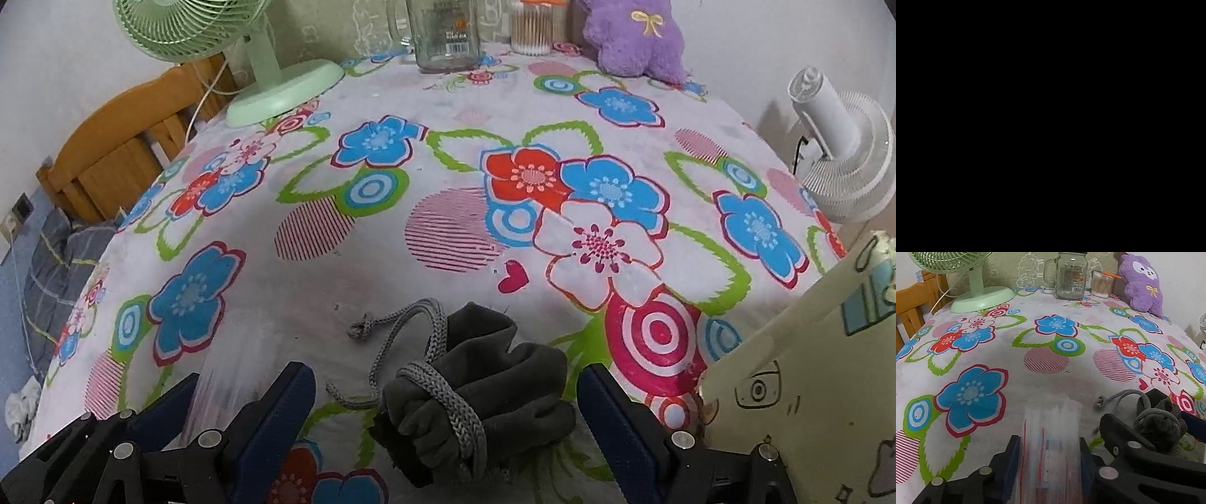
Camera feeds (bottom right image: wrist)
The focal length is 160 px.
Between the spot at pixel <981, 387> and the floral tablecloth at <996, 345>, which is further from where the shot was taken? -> The floral tablecloth at <996, 345>
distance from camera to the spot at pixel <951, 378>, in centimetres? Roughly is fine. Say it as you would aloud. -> Seventeen centimetres
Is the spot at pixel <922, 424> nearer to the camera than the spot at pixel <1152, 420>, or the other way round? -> The spot at pixel <1152, 420>
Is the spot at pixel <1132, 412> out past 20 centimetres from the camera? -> Nope
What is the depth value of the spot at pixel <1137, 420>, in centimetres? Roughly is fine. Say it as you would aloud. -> Twelve centimetres
